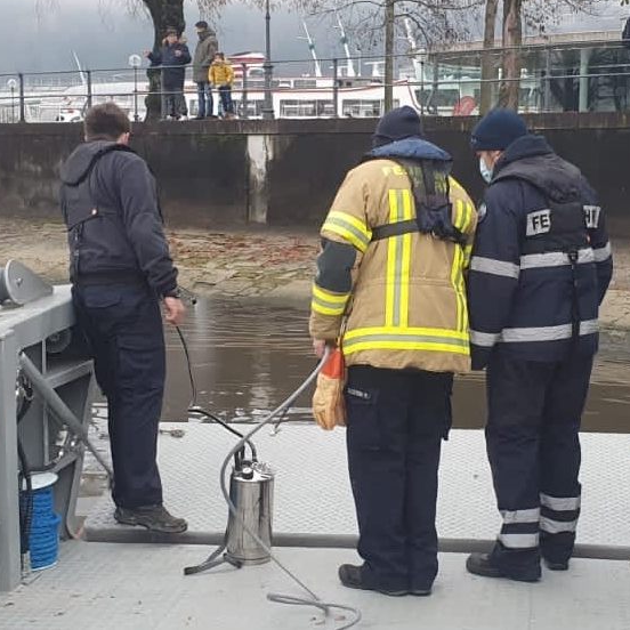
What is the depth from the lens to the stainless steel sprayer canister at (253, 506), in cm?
422.7
